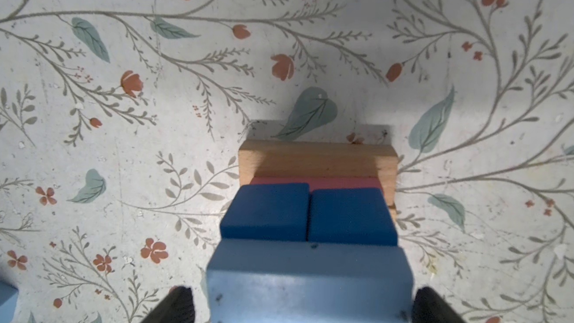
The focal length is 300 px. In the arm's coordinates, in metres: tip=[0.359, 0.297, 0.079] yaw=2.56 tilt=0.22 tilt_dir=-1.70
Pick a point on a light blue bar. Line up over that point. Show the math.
Light blue bar: pixel (308, 302)
Going straight down, the gripper lands at: (300, 303)
Gap right in the image ≈ 0.003 m
Gap up in the image ≈ 0.008 m
Image right, in the arm's axes = (cos(yaw), sin(yaw)) = (cos(2.56), sin(2.56)) = (-0.836, 0.549)
Image up, in the arm's axes = (-sin(yaw), cos(yaw)) = (-0.549, -0.836)
Move = gap right · image right + gap up · image up = 0.003 · (-0.836, 0.549) + 0.008 · (-0.549, -0.836) = (-0.007, -0.005) m
Goal = tip + move = (0.359, 0.297) + (-0.007, -0.005) = (0.352, 0.292) m
Length of the move = √((-0.007)² + (-0.005)²) = 0.009 m
Lined up before moving (within 0.02 m)? 0.009 < 0.02, so yes
